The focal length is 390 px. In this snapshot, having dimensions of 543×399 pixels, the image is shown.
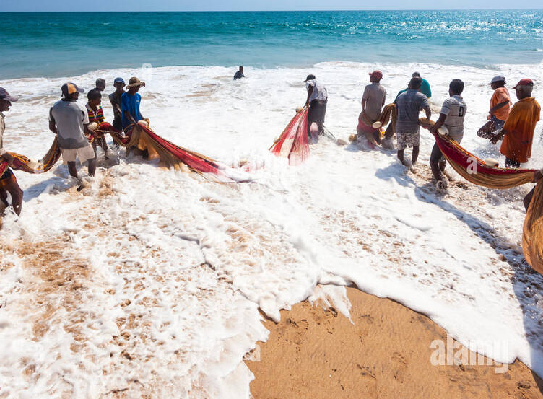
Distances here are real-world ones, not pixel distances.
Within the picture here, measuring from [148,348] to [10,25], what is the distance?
66.0 m

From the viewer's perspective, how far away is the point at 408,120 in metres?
6.83

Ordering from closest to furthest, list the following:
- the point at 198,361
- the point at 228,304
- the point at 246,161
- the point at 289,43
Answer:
the point at 198,361 < the point at 228,304 < the point at 246,161 < the point at 289,43

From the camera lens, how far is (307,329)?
3.47 meters

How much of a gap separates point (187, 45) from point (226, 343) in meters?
30.4

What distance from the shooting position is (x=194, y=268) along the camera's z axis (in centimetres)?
411

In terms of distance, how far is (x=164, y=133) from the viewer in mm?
9079

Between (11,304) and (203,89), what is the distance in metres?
11.9

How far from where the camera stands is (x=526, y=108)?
18.5 feet

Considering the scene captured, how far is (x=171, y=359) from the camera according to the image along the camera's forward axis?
3.04 metres

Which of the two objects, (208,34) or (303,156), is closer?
(303,156)

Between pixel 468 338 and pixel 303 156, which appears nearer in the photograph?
pixel 468 338

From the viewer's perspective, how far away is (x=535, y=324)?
365cm

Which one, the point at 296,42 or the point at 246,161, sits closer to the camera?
the point at 246,161

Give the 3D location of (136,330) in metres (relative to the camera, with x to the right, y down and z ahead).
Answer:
(-1.16, 1.12, 3.29)

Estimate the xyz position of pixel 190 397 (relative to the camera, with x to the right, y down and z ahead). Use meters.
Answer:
(-0.58, 1.41, 2.77)

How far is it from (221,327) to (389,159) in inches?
201

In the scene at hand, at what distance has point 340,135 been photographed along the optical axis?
8.97m

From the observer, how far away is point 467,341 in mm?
3421

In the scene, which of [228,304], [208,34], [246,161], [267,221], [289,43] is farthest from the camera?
[208,34]

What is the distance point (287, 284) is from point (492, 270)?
2.26 m

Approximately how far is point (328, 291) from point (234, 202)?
2.06 m

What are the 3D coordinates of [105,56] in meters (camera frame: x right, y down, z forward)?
(-10.33, -8.86, 23.78)
